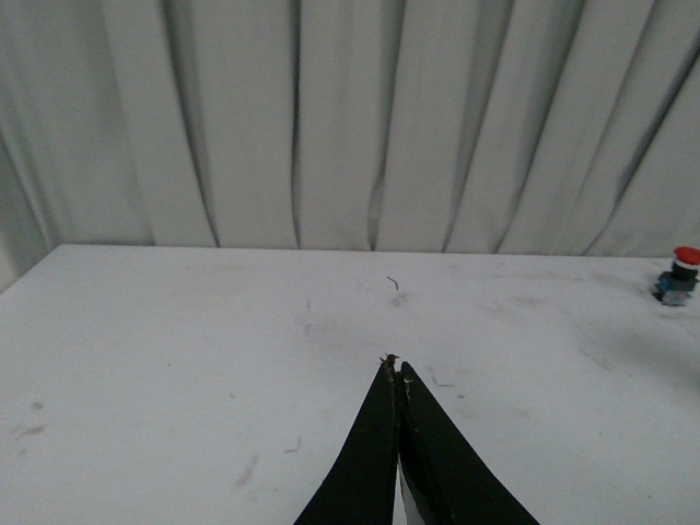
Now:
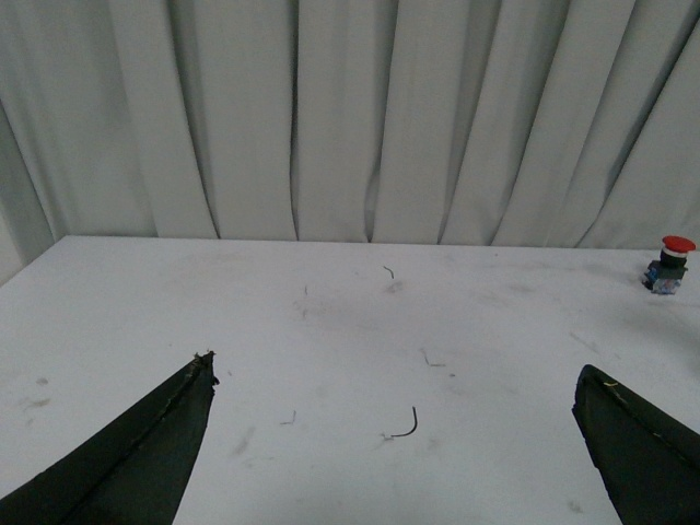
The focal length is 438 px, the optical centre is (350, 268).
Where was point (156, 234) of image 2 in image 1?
[154, 243]
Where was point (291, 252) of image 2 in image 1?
[292, 261]
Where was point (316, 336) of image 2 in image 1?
[320, 353]
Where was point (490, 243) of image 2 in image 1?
[496, 251]
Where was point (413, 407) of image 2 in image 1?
hidden
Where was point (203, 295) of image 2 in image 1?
[203, 309]
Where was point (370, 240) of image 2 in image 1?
[373, 248]
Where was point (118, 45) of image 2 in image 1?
[112, 50]
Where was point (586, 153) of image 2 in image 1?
[597, 161]
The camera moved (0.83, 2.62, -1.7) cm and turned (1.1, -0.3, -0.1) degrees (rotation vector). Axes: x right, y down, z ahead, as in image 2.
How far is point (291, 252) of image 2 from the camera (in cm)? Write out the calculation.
Same point in image 1: (292, 261)
Lens distortion: small
With the camera's turn undone = (292, 261) rotated by (-1.1, 0.3, 0.1) degrees = (294, 269)
Shift in y = 269 - 252 = 17 px
Pixels from centre = 269 - 268 = 1 px
Depth = (focal length * move down - pixels from centre * move ahead) / shift = (438 * 2.62 - 1 * (-1.7)) / 17 = (1147.56 - (-1.7)) / 17 = 1149.26 / 17 = 67.6 cm
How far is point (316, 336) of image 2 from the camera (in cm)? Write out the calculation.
Same point in image 1: (320, 353)
Lens distortion: small
With the camera's turn undone = (320, 353) rotated by (-1.1, 0.3, 0.1) degrees = (322, 362)
Shift in y = 362 - 336 = 26 px
Pixels from centre = 362 - 268 = 94 px
Depth = (focal length * move down - pixels from centre * move ahead) / shift = (438 * 2.62 - 94 * (-1.7)) / 26 = (1147.56 - (-159.8)) / 26 = 1307.36 / 26 = 50.3 cm
